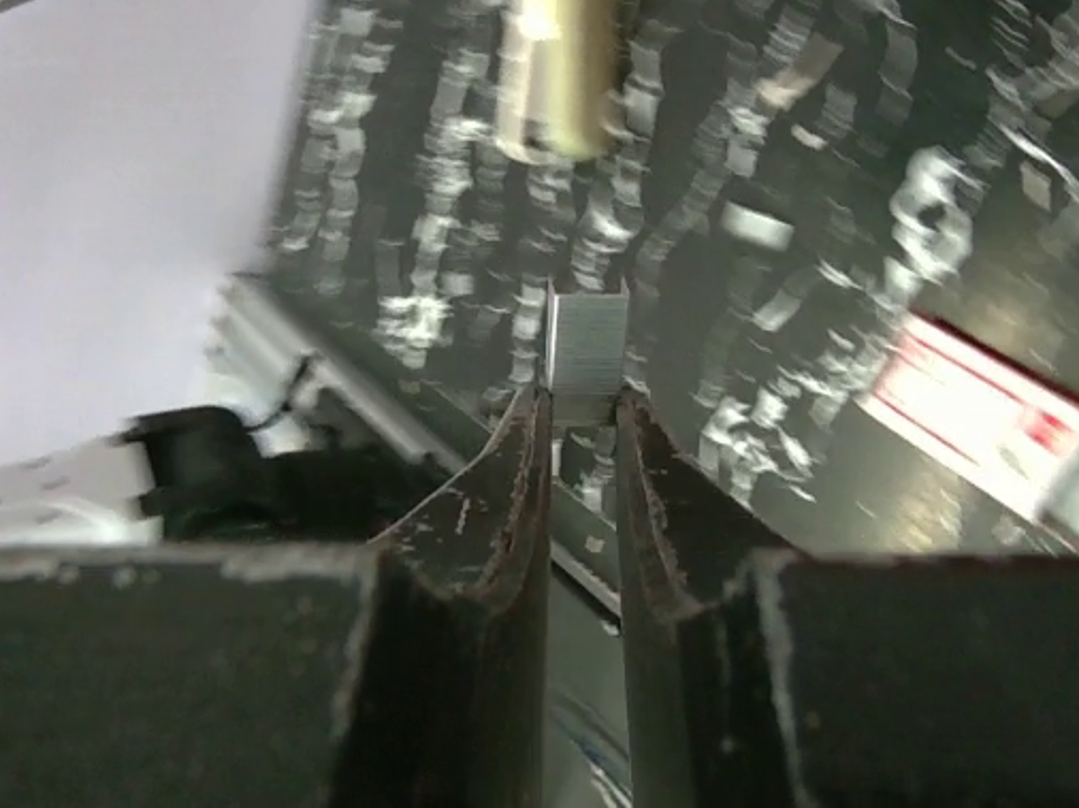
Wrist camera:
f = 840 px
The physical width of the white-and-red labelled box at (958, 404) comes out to 3.9 cm.
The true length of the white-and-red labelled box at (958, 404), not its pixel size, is 6.5 cm.
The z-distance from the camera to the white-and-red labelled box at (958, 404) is 28.0 cm.
